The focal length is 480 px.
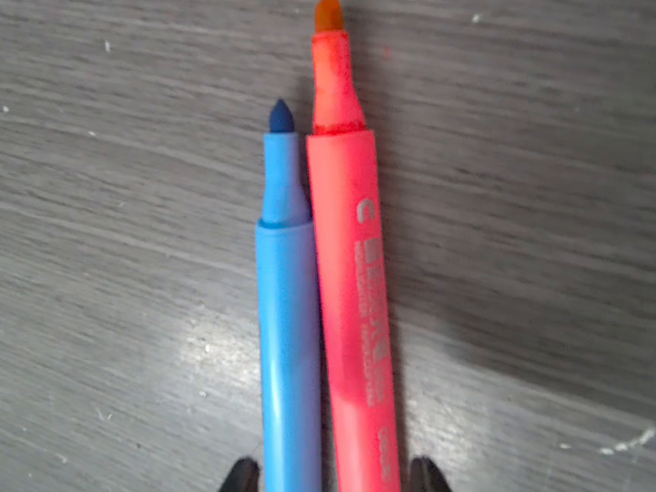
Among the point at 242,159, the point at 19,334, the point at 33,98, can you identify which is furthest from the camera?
the point at 19,334

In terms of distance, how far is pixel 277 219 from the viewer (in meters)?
0.113

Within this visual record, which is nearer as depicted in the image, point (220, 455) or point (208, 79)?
point (208, 79)

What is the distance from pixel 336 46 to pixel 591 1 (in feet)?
0.166

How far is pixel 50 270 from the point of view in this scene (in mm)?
162

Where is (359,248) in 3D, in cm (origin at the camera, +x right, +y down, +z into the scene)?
(0.7, 0.0, 10.6)

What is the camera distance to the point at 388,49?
0.104m

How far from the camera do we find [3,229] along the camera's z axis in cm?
16.6

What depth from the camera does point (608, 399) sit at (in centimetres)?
10.6

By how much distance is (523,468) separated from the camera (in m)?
0.118

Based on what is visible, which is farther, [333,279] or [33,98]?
[33,98]

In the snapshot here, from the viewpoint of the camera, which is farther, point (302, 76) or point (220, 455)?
point (220, 455)

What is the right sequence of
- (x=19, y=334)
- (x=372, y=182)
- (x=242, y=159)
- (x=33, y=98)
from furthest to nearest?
(x=19, y=334), (x=33, y=98), (x=242, y=159), (x=372, y=182)

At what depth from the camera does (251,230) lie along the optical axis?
0.130 meters

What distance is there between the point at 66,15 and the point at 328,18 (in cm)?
8.3

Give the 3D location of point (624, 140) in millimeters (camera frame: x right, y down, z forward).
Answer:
(59, -20, 92)

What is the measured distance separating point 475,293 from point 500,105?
40 mm

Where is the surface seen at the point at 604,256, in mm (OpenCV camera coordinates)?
(58, 2, 99)

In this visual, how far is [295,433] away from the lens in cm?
12.4

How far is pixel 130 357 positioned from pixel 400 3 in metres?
0.126

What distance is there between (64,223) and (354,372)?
0.104m

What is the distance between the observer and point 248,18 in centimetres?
11.5

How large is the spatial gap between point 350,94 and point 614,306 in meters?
0.070
